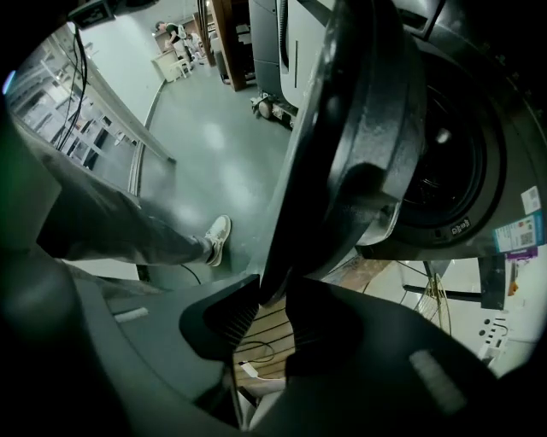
What distance separates point (203, 100) from the camera? (Unit: m) Number only.
1.117
the depth at point (220, 226)? (Unit: m) Number only.
0.637
What depth does the camera see point (267, 168) at? (Unit: m) Number only.
0.781
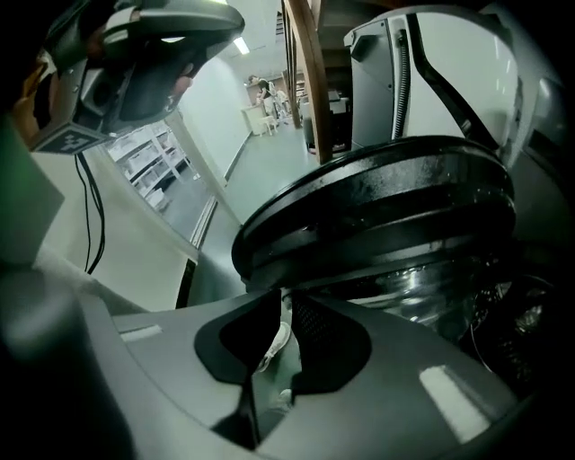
What distance separates point (399, 136) from the camera? (Unit: m) Number only.
0.365
the depth at point (282, 98)? (Unit: m) Number only.
2.668
What depth does the camera see point (194, 159) at? (Unit: m) Number only.
0.585
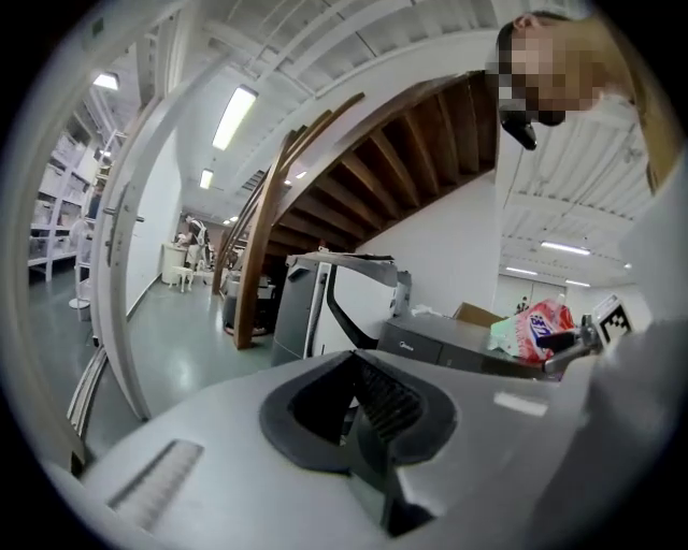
What distance separates point (460, 199) from the camera? (Unit: m) Number only.
1.564
the depth at point (275, 145)? (Unit: m) Number only.
1.747
What depth does the camera see point (406, 191) at? (Unit: m) Number only.
1.526
